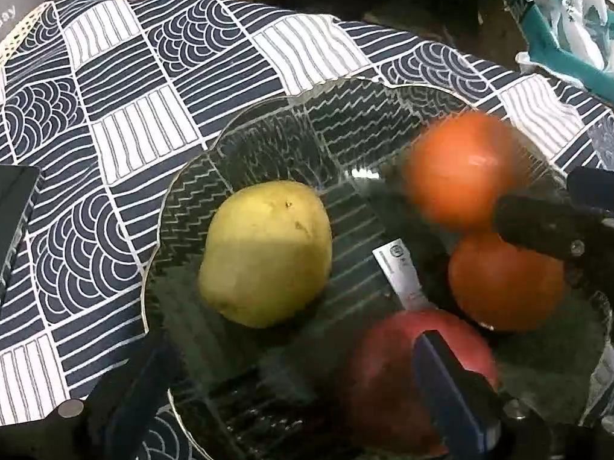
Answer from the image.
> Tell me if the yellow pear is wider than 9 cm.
No.
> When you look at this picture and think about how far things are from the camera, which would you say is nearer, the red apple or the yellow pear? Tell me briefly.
Looks like the red apple.
